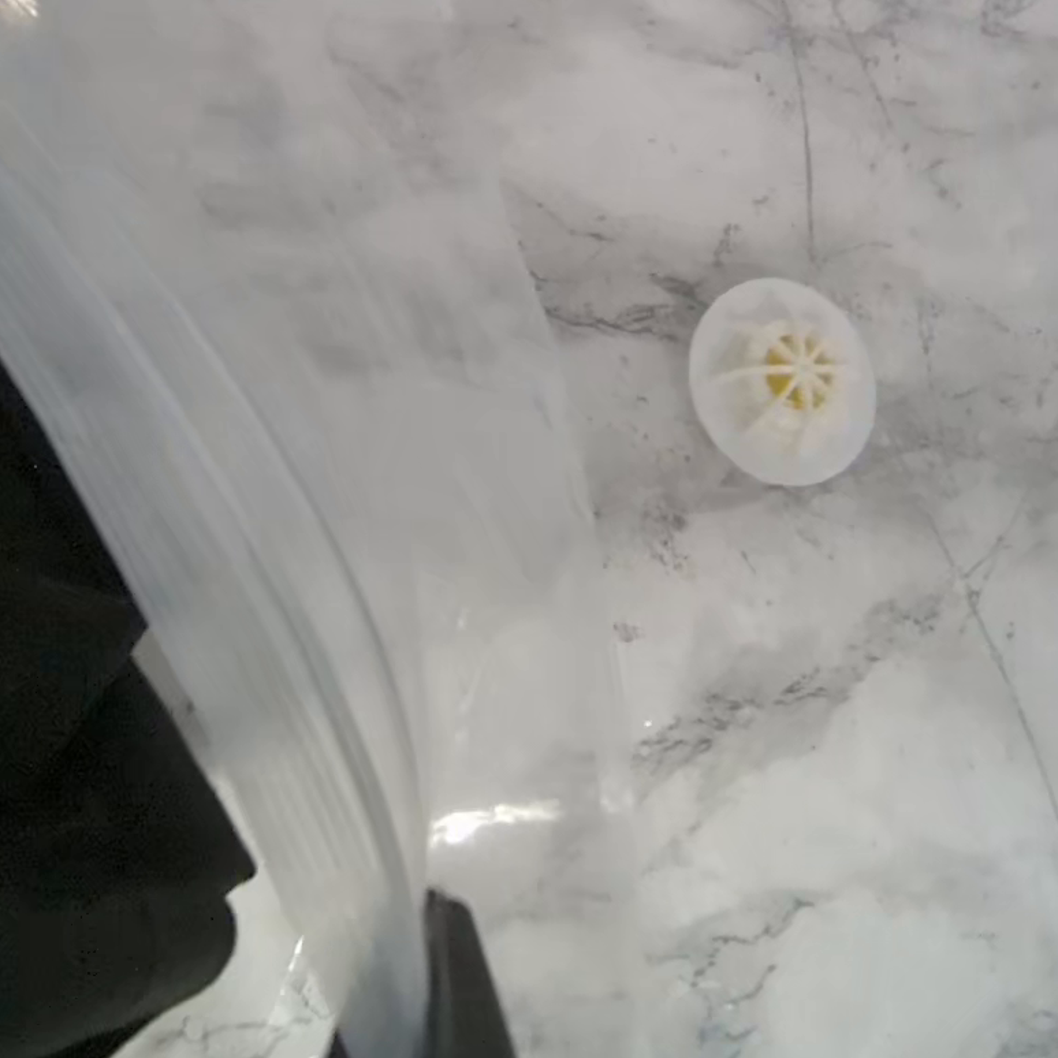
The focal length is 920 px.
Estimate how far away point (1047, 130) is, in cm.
30.2
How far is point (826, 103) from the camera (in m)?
0.290
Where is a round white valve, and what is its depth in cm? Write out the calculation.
Position in the image: (778, 353)
Opposite edges: (727, 290), (837, 473)
Apparent size = √((837 − 727)² + (473 − 290)²) = 214 px
True size ≈ 5.8 cm
Depth = focal length × true size / apparent size = 920 × 5.8 / 214 = 24.9 cm
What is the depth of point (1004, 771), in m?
0.246
